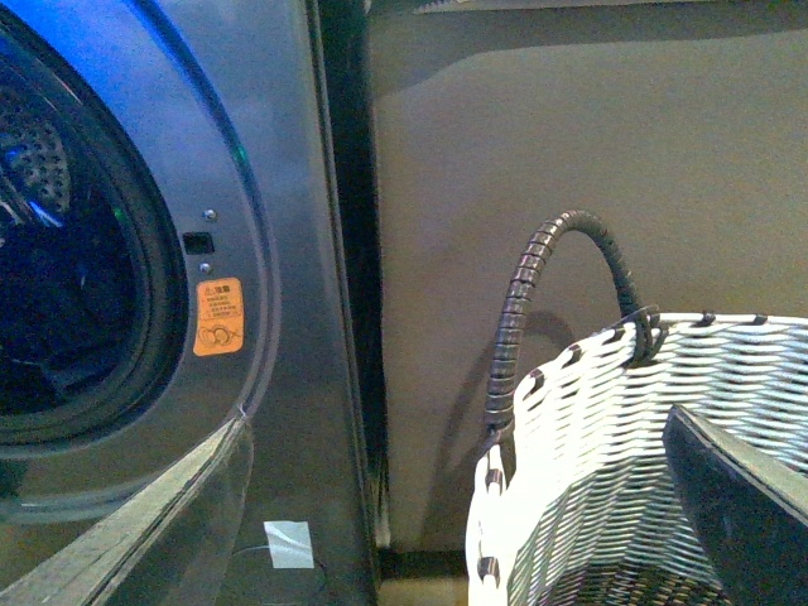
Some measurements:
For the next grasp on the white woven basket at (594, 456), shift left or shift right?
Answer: Right.
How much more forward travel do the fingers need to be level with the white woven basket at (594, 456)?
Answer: 0.178 m.
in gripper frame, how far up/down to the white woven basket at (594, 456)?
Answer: Down 0.197 m.
